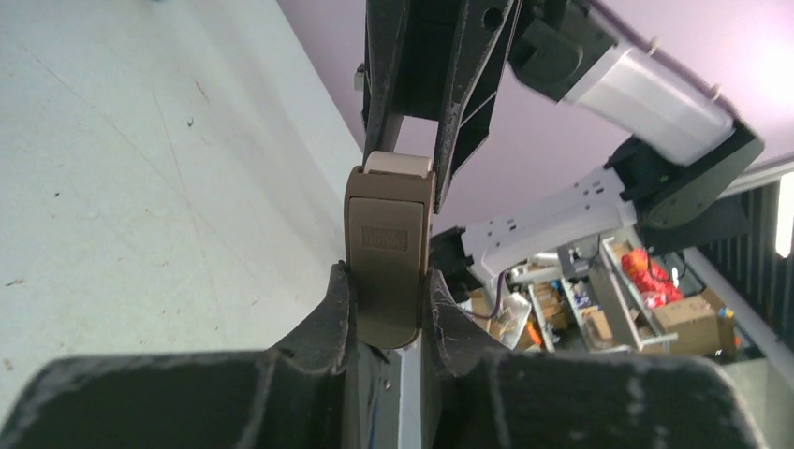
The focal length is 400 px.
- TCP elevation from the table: 17.3 centimetres.
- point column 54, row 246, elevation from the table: 0.0 centimetres.
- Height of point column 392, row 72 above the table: 19.5 centimetres.
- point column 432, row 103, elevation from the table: 20.1 centimetres.
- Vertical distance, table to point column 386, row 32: 19.8 centimetres.
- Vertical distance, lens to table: 22.2 centimetres.
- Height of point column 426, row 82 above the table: 20.2 centimetres.
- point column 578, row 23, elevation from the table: 29.9 centimetres.
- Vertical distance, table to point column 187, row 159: 0.0 centimetres.
